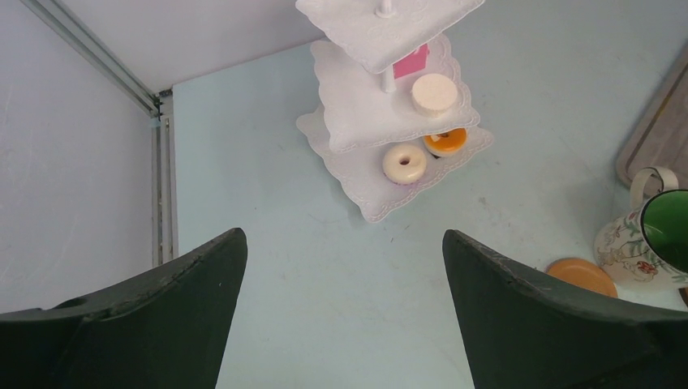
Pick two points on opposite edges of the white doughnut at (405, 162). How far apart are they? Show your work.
Real size ≈ 6.6 cm
Opposite edges: (383, 163), (426, 163)
Size in pixels = 426 − 383 = 43 px
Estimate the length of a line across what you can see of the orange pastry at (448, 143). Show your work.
Real size ≈ 6.2 cm
Opposite edges: (427, 148), (466, 139)
Size in pixels = √((466 − 427)² + (148 − 139)²) = 40 px
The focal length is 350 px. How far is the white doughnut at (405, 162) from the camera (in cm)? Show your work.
Depth = focal length × real size ÷ size in pixels = 350 × 6.6 ÷ 43 = 53.7 cm
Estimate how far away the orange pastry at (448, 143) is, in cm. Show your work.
Depth = focal length × real size ÷ size in pixels = 350 × 6.2 ÷ 40 = 54.2 cm
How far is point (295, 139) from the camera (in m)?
0.630
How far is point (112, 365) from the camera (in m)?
0.064
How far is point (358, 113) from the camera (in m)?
0.461
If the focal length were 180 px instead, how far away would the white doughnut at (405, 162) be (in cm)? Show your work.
Depth = focal length × real size ÷ size in pixels = 180 × 6.6 ÷ 43 = 27.6 cm
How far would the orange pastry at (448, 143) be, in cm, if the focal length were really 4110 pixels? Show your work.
Depth = focal length × real size ÷ size in pixels = 4110 × 6.2 ÷ 40 = 637.0 cm
